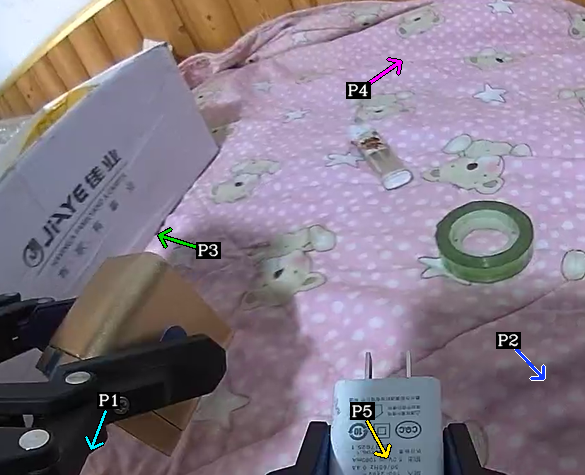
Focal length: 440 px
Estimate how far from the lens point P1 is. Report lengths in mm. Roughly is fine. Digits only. 89
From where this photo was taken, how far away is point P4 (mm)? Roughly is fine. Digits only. 404
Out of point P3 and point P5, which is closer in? point P5
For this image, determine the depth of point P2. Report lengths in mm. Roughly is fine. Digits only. 136
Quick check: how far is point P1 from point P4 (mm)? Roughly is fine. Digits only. 416
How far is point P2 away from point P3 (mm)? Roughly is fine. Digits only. 293
